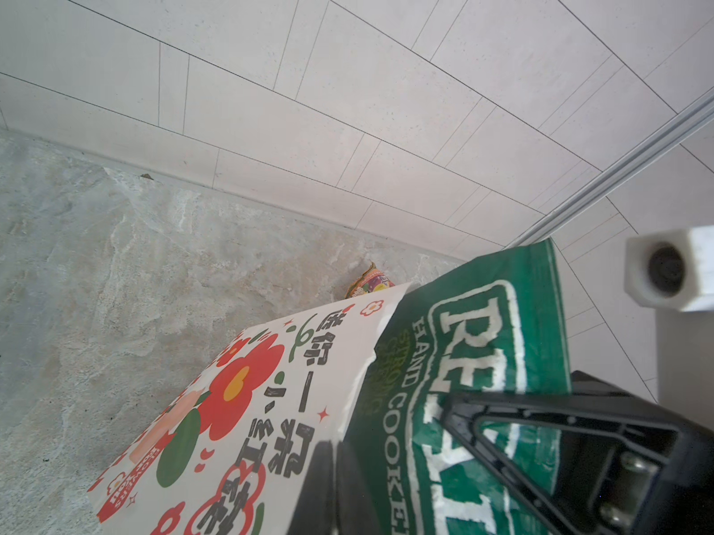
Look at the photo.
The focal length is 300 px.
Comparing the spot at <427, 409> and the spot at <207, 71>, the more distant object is the spot at <207, 71>.
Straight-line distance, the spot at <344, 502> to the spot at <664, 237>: 19.4 centimetres.
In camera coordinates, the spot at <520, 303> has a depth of 15.9 centimetres.
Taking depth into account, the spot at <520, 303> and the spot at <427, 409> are 6.9 centimetres apart.
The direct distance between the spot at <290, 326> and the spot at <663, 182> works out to 87.4 centimetres.
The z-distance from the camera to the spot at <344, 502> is 6.1 centimetres.
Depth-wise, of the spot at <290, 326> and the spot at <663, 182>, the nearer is the spot at <290, 326>.
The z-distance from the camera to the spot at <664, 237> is 16.4 centimetres.
